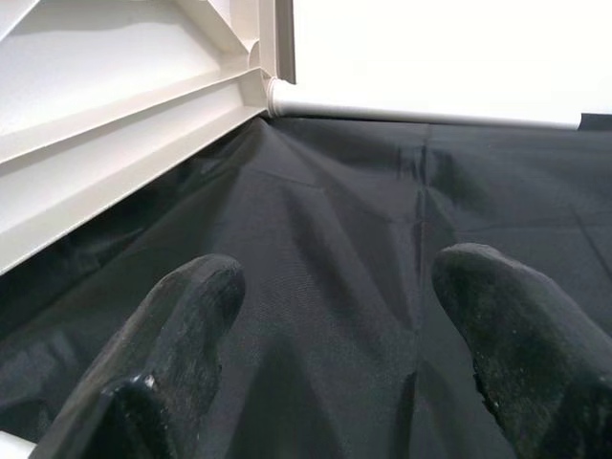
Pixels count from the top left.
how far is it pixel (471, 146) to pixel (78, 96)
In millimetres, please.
The distance is about 323 mm.
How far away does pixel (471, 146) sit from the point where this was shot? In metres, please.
Roughly 0.365 m from the viewpoint.
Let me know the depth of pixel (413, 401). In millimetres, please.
Maybe 139 mm.
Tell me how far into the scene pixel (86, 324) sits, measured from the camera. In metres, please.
Estimated at 0.176 m.
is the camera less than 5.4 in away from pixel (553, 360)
yes
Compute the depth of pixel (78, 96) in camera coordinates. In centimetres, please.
The depth is 23.7 cm.
